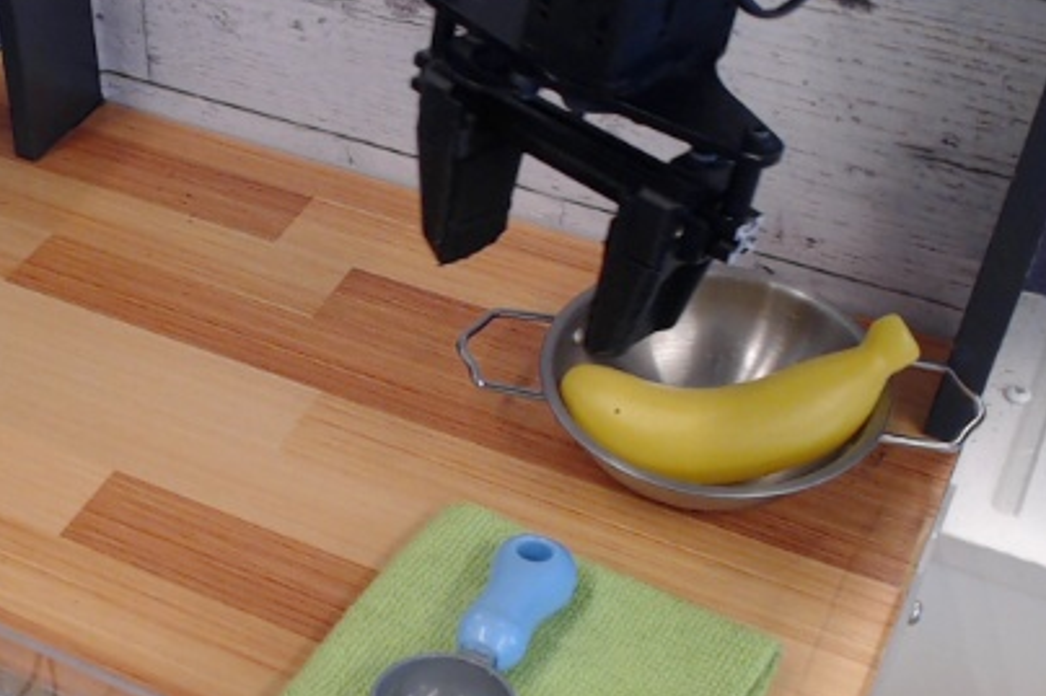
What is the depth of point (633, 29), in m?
0.34
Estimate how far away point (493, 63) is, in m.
0.39
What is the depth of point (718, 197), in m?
0.36
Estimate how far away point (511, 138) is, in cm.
38.9
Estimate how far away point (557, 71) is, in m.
0.36
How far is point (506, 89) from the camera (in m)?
0.39
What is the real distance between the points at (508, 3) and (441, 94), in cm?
2.7
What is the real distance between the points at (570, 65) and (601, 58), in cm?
0.9
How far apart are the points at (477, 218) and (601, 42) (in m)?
0.08
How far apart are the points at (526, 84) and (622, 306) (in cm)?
6.8
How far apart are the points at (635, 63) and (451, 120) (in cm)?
5.2
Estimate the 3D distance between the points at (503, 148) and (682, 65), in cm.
5.6
